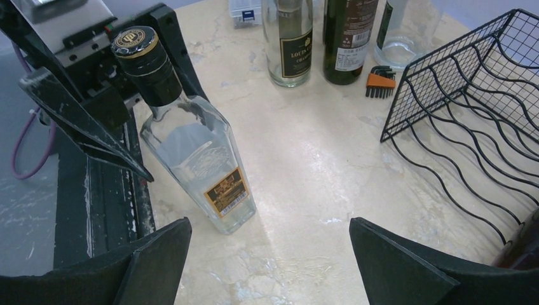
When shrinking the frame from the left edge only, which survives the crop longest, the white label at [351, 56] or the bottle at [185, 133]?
The white label
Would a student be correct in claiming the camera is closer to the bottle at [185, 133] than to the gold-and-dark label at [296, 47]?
Yes
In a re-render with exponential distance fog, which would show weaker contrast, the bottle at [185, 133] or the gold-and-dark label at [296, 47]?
The gold-and-dark label
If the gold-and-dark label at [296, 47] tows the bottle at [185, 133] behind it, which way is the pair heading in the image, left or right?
Right
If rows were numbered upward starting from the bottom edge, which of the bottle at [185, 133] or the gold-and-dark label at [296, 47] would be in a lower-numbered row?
The bottle
